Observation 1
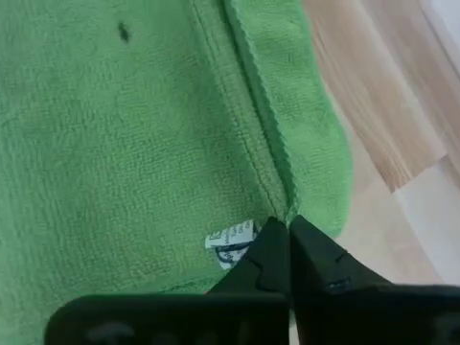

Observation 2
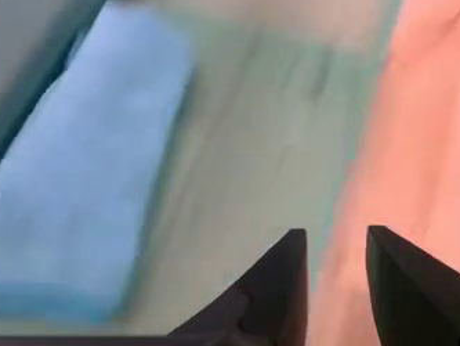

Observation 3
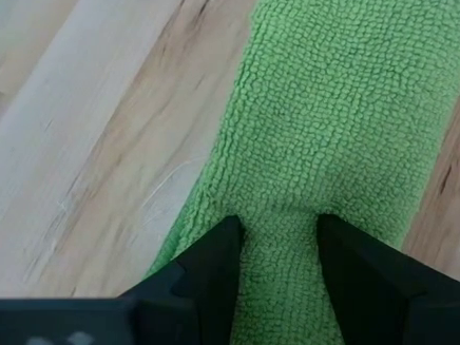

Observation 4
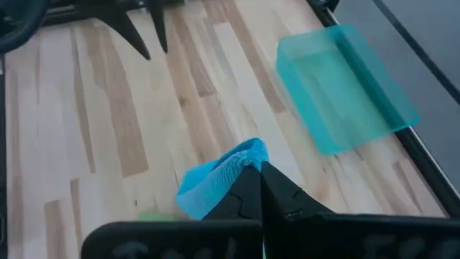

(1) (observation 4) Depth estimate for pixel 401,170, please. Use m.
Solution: Depth: 0.455m.
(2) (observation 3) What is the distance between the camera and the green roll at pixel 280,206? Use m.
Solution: The green roll at pixel 280,206 sits about 0.098m away.
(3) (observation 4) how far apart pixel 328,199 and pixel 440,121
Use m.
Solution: The distance is about 1.653m.
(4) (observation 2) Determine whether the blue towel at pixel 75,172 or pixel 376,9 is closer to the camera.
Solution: Should be the blue towel at pixel 75,172.
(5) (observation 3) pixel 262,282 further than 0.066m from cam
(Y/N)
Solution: Y.
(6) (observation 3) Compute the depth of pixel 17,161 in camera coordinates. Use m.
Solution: Close to 0.120m.
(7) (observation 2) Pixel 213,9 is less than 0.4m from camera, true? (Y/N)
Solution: Y.
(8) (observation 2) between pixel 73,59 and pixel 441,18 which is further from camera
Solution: Pixel 441,18 sits farther back.
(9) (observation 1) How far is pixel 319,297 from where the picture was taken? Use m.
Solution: 0.064m, roughly.
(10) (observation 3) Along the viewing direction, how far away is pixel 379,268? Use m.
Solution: 0.068m.
